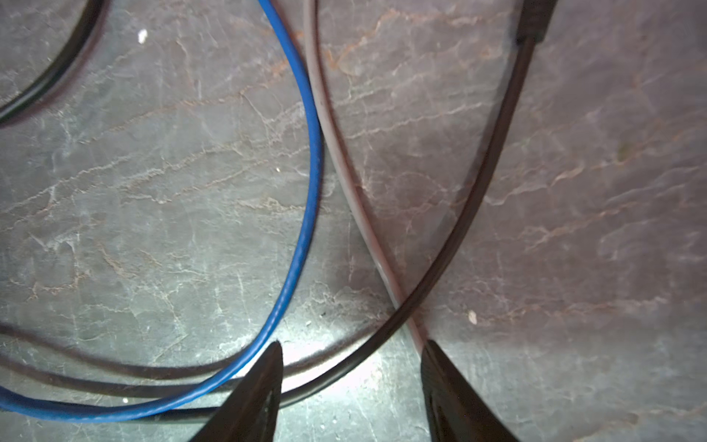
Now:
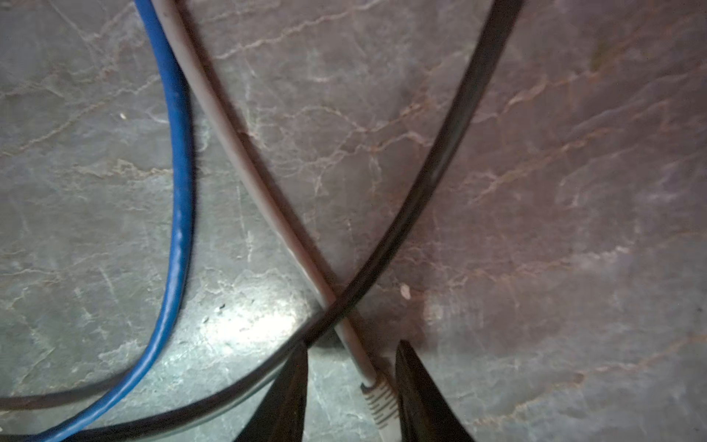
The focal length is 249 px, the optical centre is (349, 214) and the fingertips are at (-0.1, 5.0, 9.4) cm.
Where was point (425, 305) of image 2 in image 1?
[489, 331]
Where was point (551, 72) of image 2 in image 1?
[587, 160]
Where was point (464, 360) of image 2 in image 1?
[523, 386]
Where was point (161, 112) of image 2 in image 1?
[304, 168]
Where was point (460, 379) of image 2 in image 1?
[520, 404]
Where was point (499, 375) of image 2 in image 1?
[556, 405]
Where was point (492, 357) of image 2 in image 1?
[549, 386]
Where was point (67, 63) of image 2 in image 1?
[250, 135]
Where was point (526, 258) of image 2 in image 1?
[576, 299]
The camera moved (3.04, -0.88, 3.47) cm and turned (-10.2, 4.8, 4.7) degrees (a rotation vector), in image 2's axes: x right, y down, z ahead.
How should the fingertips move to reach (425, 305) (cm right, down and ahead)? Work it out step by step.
Same point in image 1: (489, 331)
Lens distortion: small
Corrected for the turn = (489, 331) rotated by (10.2, -4.8, -4.7) degrees = (462, 267)
Shift in y = 267 − 305 = -38 px
Pixels from centre = 267 − 214 = 53 px
Depth = (focal length × move down − pixels from centre × move ahead) ÷ shift = (249 × (-0.88) − 53 × 3.47) ÷ (-38) = (-219.12 − 183.91) ÷ (-38) = -403.03 ÷ (-38) = 10.6 cm
Right of the camera ≈ 3.3 cm
Down from the camera ≈ 3.6 cm
From the fingertips = (right, down, depth) − fingertips = (3.3, 3.6, 10.6) − (-0.1, 5.0, 9.4) = (3.4, -1.4, 1.2) cm
Would the fingertips close on that exact spot? no
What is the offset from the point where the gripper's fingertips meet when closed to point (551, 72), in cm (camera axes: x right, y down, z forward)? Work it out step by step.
Same point in image 1: (587, 160)
Lens distortion: small, but non-square pixels can throw off triangulation
Estimated depth ≈ 8.3 cm
Right of the camera ≈ 6.8 cm
Down from the camera ≈ -4.4 cm
From the fingertips = (right, down, depth) − fingertips = (6.8, -4.4, 8.3) − (-0.1, 5.0, 9.4) = (6.9, -9.4, -1.1) cm
Would the fingertips close on that exact spot? no
